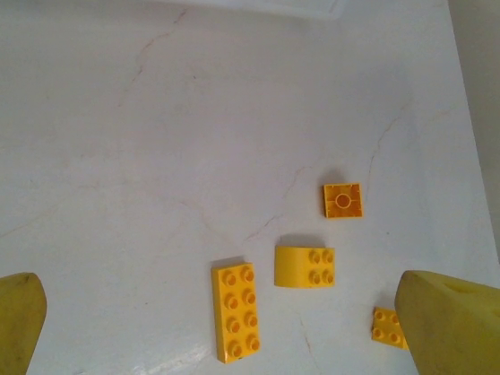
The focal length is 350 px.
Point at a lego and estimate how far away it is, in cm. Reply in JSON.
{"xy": [234, 281], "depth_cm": 25.0}
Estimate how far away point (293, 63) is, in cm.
33.6
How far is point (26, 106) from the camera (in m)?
0.20
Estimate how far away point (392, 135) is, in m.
0.42
